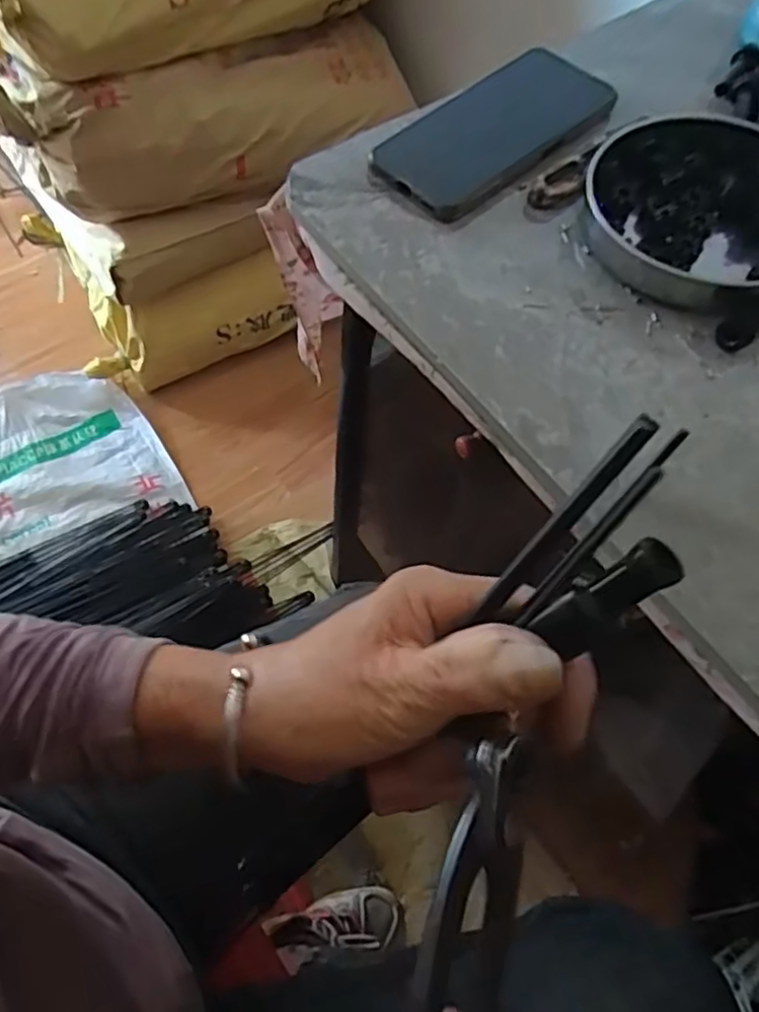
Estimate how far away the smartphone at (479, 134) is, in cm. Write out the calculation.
Edge pixels: (401, 194), (587, 72)
Actual size parallel to the image plane ≈ 14.8 cm
Apparent size = √((587 − 401)² + (194 − 72)²) = 222 px
Focal length ≈ 680 px
Distance = focal length × actual size / apparent size = 680 × 14.8 / 222 = 45.3 cm
